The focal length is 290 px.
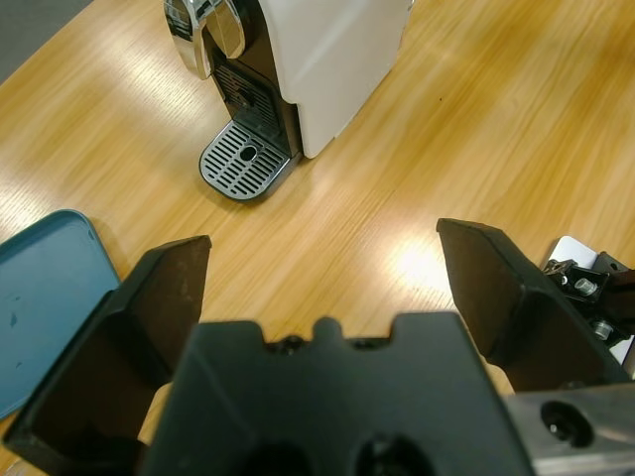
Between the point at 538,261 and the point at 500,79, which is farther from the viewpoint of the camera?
the point at 500,79

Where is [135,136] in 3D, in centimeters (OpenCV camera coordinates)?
(-22.8, -14.6, 35.5)

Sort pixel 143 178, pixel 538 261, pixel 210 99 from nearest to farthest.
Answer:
pixel 538 261
pixel 143 178
pixel 210 99

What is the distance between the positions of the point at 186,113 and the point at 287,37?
0.764 ft

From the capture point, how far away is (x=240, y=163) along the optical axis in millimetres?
318

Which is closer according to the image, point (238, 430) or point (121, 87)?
point (238, 430)

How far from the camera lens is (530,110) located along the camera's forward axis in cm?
35.8

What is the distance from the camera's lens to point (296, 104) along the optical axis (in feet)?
0.846

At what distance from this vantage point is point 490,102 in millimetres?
361

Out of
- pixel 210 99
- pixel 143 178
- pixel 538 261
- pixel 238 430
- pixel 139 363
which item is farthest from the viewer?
pixel 210 99

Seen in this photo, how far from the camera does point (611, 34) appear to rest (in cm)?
38.7

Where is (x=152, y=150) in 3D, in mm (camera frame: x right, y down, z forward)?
(-205, -128, 350)

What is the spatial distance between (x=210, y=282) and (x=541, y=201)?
37.7cm

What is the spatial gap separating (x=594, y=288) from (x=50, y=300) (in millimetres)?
542

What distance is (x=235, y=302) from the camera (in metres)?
0.308

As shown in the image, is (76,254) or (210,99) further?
(210,99)

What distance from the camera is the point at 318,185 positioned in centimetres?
33.8

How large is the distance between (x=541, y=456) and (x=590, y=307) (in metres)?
0.312

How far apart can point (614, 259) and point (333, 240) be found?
29.1 centimetres

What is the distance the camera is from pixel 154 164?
1.135 feet

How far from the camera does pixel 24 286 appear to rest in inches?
12.23

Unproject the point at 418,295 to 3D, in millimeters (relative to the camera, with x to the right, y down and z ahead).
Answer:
(99, 40, 309)

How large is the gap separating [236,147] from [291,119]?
8.4 centimetres
